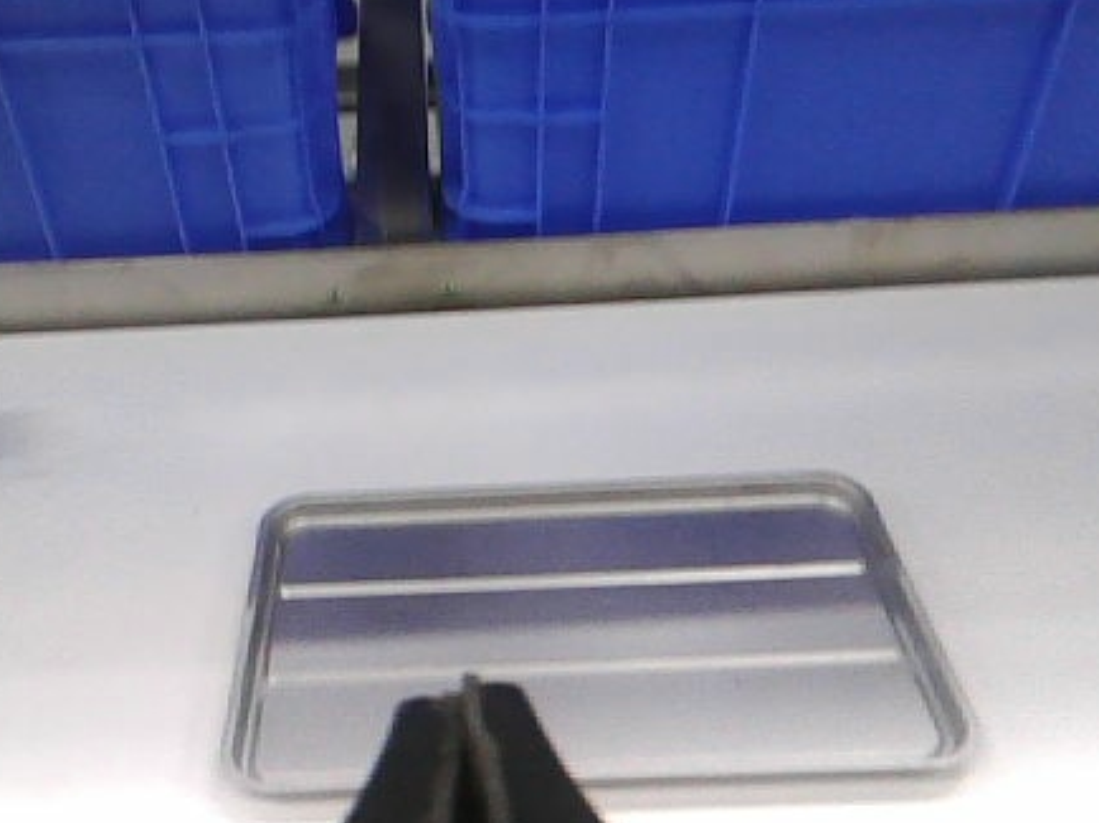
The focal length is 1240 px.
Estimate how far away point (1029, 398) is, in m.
0.54
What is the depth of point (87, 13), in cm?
53.0
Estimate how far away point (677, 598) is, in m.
0.45
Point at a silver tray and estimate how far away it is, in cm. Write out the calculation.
Position in the image: (697, 631)
Endpoints: (242, 652), (925, 621)
Apparent size = sqrt((925 - 242)^2 + (652 - 621)^2) = 684 px
True size: about 23.6 cm
Distance from the camera = focal length * true size / apparent size = 1240 * 23.6 / 684 = 42.8 cm
